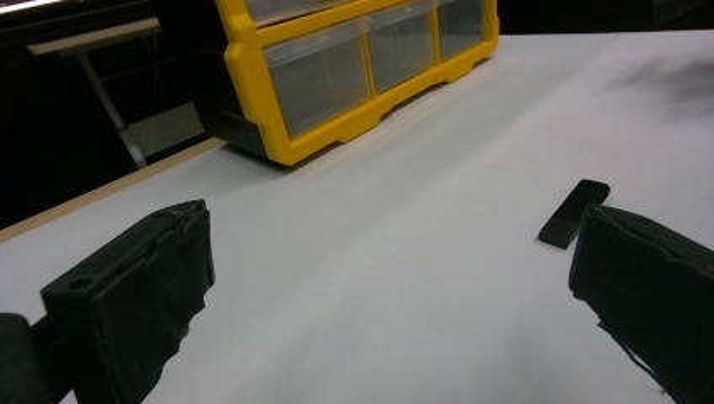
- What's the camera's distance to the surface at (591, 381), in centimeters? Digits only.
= 14.1
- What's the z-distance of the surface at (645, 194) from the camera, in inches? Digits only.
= 8.9
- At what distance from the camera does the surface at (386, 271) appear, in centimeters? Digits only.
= 20.8
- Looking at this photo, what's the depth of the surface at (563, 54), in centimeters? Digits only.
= 48.5
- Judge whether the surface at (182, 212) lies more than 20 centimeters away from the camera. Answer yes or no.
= no
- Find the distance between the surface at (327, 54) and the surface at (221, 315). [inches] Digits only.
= 9.5
